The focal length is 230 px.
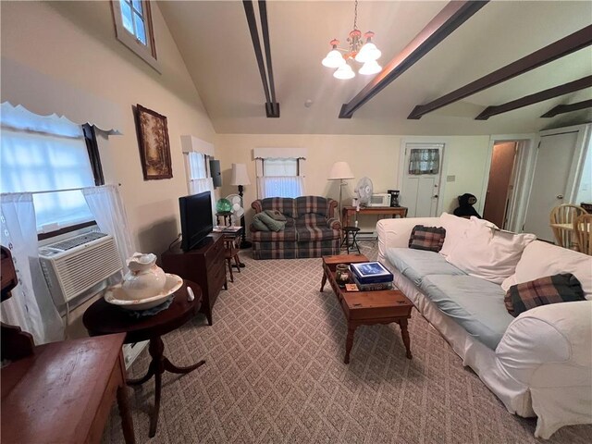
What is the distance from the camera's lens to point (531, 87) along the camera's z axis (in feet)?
12.0

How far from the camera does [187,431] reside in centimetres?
126

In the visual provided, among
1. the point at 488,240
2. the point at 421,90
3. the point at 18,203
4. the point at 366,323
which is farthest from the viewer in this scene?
the point at 421,90

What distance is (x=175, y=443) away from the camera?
1.21m

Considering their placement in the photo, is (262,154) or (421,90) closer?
(421,90)

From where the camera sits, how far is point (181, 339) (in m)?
1.95

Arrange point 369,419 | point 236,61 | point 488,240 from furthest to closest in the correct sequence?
point 236,61, point 488,240, point 369,419

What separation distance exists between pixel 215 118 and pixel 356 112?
2.54 meters

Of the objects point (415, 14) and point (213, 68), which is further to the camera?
point (213, 68)

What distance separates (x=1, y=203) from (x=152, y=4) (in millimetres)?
2334

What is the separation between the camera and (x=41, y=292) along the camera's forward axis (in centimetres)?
114

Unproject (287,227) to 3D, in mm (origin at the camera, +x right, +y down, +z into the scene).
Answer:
(-153, 88, 3967)

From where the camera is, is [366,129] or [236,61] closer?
[236,61]

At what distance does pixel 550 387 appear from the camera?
1.20m

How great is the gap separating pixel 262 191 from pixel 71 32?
3385mm

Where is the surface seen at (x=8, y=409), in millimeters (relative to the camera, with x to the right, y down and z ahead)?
(-800, 522, 637)

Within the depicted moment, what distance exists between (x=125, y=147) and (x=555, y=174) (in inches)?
267

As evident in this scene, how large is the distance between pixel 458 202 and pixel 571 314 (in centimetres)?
458

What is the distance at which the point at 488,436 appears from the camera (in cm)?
122

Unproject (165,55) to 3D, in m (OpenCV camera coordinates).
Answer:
(-1.38, -1.75, 2.41)

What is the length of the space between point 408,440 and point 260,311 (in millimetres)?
1503

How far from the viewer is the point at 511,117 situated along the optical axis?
14.4 feet

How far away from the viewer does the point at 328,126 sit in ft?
14.4
